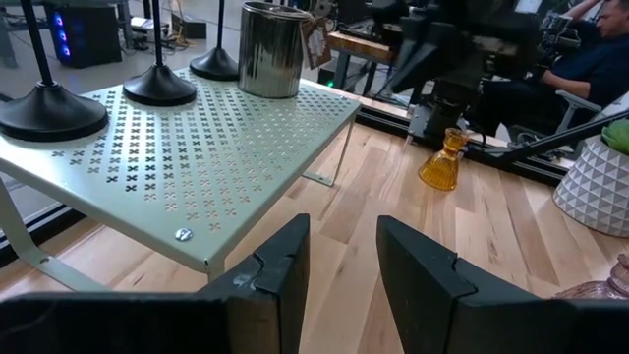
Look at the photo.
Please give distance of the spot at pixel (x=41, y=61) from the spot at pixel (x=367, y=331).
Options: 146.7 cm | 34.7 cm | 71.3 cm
34.7 cm
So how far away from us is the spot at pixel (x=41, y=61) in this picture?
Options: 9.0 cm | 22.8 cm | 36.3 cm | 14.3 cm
22.8 cm
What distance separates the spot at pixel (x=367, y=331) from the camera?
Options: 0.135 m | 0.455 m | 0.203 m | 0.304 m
0.304 m
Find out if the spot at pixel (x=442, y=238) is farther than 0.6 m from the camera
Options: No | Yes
No
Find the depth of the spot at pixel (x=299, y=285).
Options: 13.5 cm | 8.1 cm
8.1 cm
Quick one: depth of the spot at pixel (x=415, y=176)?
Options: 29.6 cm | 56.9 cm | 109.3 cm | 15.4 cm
56.9 cm
